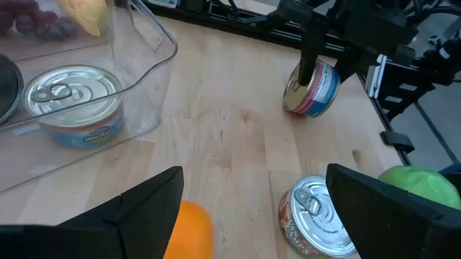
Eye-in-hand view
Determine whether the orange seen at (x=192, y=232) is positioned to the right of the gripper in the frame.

no

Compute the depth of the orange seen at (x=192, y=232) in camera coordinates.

The orange seen at (x=192, y=232) has a depth from the camera of 16.2 centimetres.

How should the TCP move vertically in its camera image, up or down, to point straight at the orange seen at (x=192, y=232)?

In my own camera frame, to point at the orange seen at (x=192, y=232) I have to go down.

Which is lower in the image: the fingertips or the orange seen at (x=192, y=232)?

In the image, the orange seen at (x=192, y=232) appears lower than the fingertips.

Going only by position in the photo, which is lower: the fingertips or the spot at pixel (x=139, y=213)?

The spot at pixel (x=139, y=213) is lower in the photo.

